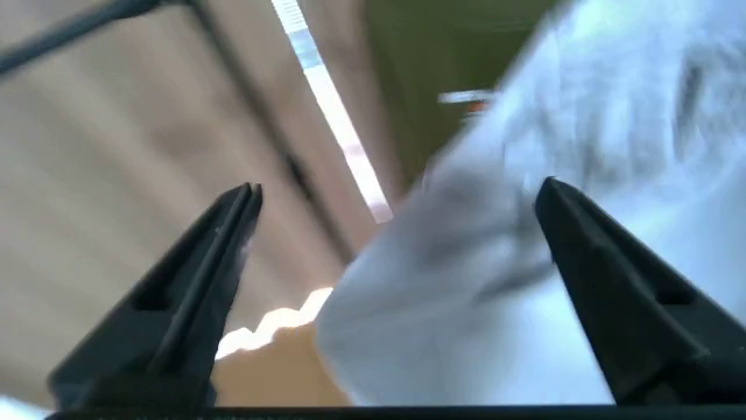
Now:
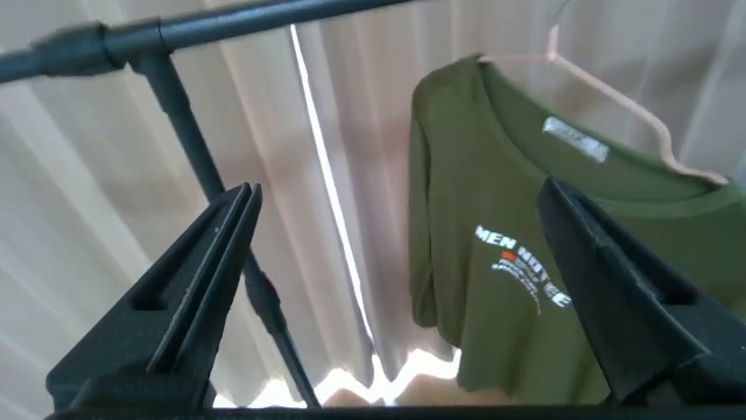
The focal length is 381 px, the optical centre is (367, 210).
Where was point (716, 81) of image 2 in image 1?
out of view
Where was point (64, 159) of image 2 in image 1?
[112, 119]
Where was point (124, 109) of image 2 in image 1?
[148, 65]
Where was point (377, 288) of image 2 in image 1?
[389, 189]
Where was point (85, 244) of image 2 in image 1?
[144, 191]
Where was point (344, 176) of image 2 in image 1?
[340, 89]
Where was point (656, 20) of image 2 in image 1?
out of view
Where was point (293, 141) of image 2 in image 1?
[290, 66]
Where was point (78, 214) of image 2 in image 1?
[133, 165]
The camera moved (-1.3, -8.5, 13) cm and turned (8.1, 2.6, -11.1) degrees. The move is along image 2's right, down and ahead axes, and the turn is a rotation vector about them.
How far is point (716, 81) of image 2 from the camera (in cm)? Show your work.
Match in image 1: out of view, so can't triangulate
Depth ≈ 69.1 cm
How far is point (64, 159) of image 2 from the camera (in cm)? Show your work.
Match in image 1: (112, 119)
Lens distortion: small
With the camera's turn undone = (112, 119) rotated by (-8.1, -2.6, 11.1) degrees = (113, 124)
Parallax in x = 113 − 64 = 49 px
Pixels from centre = 113 − 367 = -254 px
Depth = (focal length × move right − pixels from centre × move ahead) ÷ parallax = (381 × (-1.3) − (-254) × 13) ÷ 49 = (-495.3 − (-3302)) ÷ 49 = 2806.7 ÷ 49 = 57.3 cm
